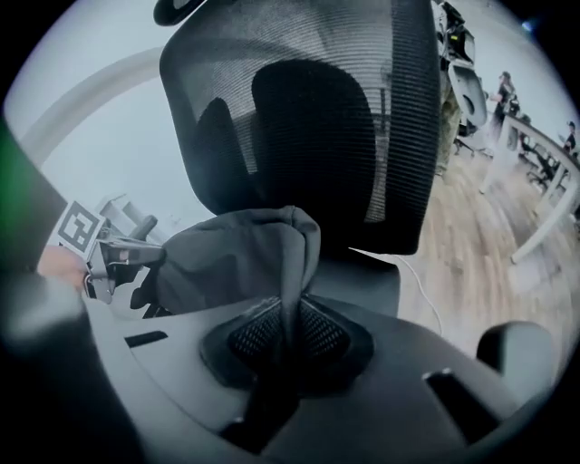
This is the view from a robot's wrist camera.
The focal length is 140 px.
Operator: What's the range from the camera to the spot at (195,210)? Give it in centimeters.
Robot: 95.9
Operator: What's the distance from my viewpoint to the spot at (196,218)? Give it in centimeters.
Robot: 98.2
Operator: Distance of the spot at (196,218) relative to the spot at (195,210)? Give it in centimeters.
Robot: 6.8
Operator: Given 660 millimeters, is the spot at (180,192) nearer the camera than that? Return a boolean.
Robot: False
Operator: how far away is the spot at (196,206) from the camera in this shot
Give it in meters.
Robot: 0.957
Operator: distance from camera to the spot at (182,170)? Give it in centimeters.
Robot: 79.2
